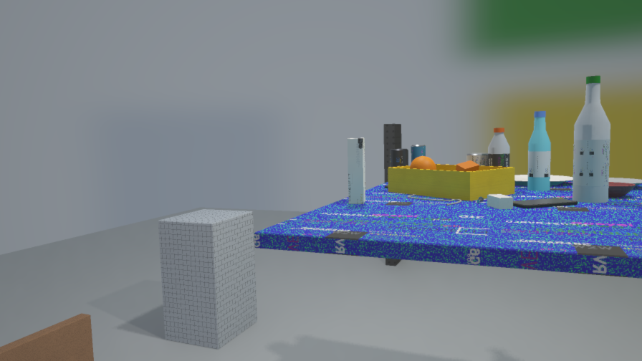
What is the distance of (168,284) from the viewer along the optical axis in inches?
98.82

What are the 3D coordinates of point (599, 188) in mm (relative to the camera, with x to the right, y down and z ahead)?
(661, 18, 1113)

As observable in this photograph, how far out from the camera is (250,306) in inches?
106.40

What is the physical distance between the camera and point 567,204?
1.09 metres

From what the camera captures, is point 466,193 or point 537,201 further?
point 466,193

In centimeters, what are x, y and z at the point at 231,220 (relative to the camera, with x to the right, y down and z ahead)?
(-48.1, 21.7, 251.2)

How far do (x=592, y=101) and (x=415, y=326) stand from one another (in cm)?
183.8

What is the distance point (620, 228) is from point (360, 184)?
22.48 inches

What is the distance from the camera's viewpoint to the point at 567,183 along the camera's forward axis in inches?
61.08

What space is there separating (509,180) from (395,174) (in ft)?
1.05

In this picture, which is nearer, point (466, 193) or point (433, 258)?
point (433, 258)

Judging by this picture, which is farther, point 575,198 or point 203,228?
point 203,228

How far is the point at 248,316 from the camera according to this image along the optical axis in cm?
268.2

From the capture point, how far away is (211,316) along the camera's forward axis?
241.6cm

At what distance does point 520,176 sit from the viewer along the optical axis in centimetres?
166.2

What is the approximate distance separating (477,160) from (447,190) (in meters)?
0.23

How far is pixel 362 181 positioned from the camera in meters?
1.20
